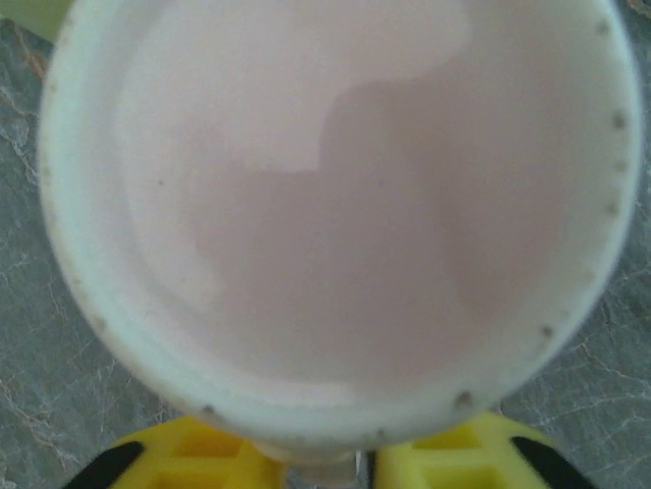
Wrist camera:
From where this photo was taken, how far away is point 541,234, in millimetres? Reply in plain English.
=> Estimated at 49 mm.
Out of point 602,334 and point 466,291, which is closer in? Reply in plain English.
=> Point 466,291, by the look of it.
Checking: how far is point 444,110 from my camera right now, in millimetres? Reply in plain English.
=> 50 mm from the camera.
Not the pixel distance, the real one: how far is point 444,110 from point 602,334, in millimetres? Reply in plain English.
=> About 115 mm, straight-line.
At what distance from the camera does point 488,348 appear, in millimetres? Reply in plain English.
=> Somewhere near 48 mm.
